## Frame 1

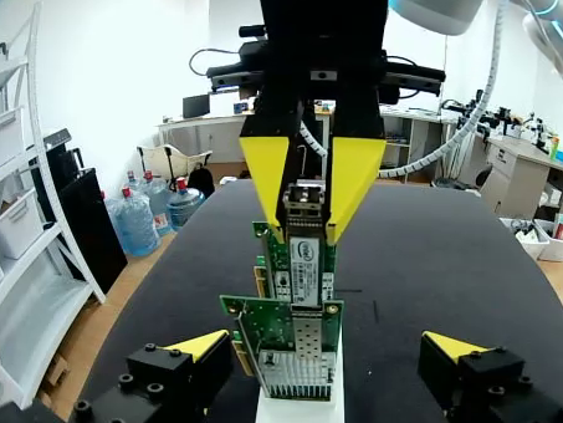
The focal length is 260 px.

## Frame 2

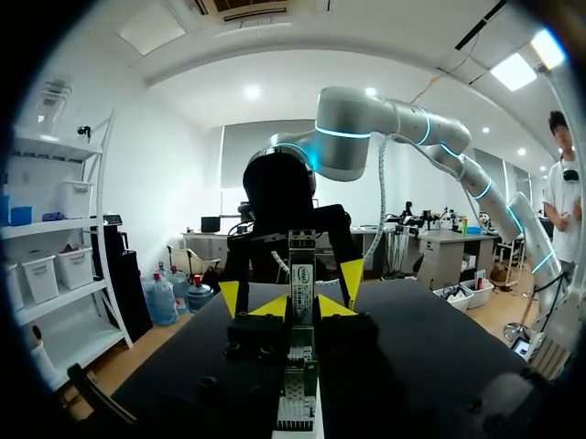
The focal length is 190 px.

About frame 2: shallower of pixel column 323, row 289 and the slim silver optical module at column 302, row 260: The slim silver optical module at column 302, row 260.
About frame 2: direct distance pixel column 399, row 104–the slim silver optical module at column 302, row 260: 37.5 cm.
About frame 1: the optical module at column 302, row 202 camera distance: 11.0 cm.
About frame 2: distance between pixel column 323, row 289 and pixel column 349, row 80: 223.3 cm.
